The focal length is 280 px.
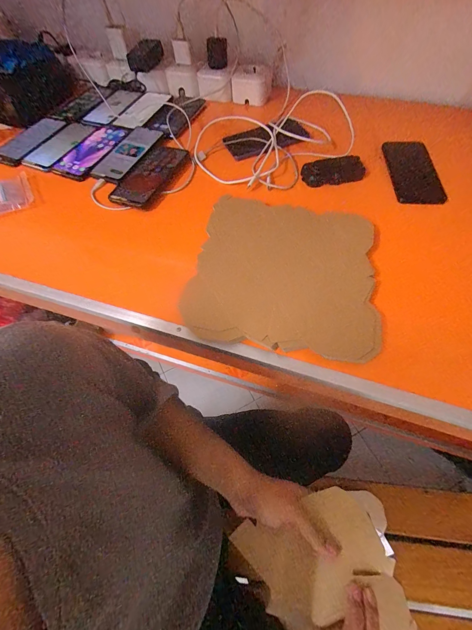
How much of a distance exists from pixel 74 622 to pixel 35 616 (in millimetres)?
36

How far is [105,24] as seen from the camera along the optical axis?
2.051 ft

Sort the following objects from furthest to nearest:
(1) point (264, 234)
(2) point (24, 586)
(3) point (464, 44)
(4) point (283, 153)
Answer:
(3) point (464, 44)
(4) point (283, 153)
(1) point (264, 234)
(2) point (24, 586)

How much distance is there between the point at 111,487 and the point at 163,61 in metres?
0.903

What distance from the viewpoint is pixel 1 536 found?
0.884ft

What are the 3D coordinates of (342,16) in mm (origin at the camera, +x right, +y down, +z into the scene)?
(242, -677, 626)

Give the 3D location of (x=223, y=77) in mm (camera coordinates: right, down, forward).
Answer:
(-29, -549, 639)

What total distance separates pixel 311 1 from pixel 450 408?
841 mm

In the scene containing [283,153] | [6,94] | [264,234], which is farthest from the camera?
[6,94]

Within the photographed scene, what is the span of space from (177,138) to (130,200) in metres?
0.225

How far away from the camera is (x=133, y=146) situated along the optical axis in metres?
0.553

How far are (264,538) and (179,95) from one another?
889 millimetres

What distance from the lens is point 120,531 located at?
0.315 metres

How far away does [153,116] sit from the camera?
2.048 ft

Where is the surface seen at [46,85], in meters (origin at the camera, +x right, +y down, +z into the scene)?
(-0.528, -0.638, 0.767)

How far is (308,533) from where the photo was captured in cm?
29.7

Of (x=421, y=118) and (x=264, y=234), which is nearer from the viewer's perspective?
(x=264, y=234)

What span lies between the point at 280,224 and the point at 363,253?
0.440 feet

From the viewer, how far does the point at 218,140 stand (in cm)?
55.7

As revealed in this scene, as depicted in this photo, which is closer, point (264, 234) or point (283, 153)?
point (264, 234)

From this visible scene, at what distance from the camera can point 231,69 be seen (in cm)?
63.0

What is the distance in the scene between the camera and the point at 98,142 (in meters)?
0.572
